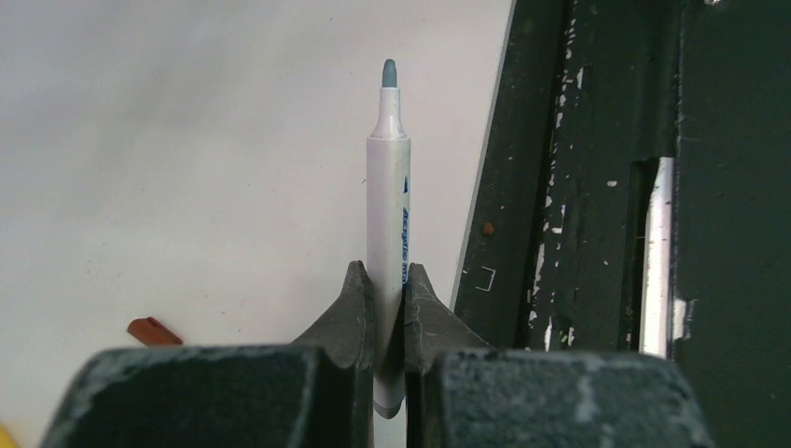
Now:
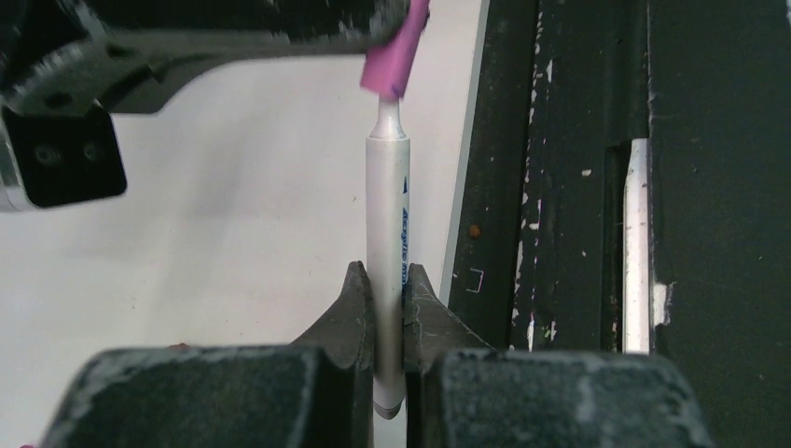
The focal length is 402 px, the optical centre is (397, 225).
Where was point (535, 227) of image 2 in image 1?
[558, 231]
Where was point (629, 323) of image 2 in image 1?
[646, 335]
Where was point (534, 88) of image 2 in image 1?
[563, 93]
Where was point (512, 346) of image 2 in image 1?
[528, 349]
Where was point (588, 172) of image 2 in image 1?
[613, 183]
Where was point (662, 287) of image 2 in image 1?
[682, 303]
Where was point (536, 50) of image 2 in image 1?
[567, 56]
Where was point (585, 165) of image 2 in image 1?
[611, 176]
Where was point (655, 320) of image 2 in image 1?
[674, 334]
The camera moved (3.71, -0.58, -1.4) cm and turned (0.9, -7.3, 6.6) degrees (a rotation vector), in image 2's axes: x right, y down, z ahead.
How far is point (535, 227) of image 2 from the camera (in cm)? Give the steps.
Same point in image 1: (558, 231)
Lens distortion: small
With the camera's turn undone = (558, 231) rotated by (-0.9, 7.3, -6.6) degrees = (621, 215)
Shift in x = 621 - 535 = 86 px
Pixels from centre = 621 - 397 = 224 px
Depth = (focal length * move right - pixels from centre * move ahead) / shift = (402 * 3.71 - 224 * (-1.4)) / 86 = (1491.42 - (-313.6)) / 86 = 1805.02 / 86 = 21.0 cm
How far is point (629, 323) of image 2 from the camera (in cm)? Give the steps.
Same point in image 1: (646, 335)
Lens distortion: small
With the camera's turn undone = (646, 335) rotated by (-0.9, 7.3, -6.6) degrees = (738, 317)
Shift in x = 738 - 629 = 109 px
Pixels from centre = 738 - 397 = 341 px
Depth = (focal length * move right - pixels from centre * move ahead) / shift = (402 * 3.71 - 341 * (-1.4)) / 109 = (1491.42 - (-477.4)) / 109 = 1968.82 / 109 = 18.1 cm
